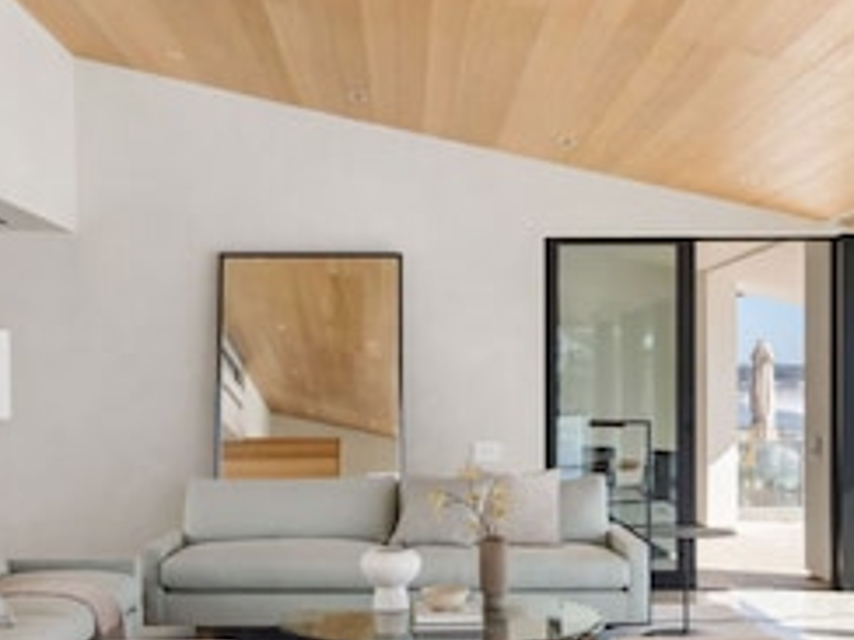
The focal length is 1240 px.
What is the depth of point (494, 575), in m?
4.980
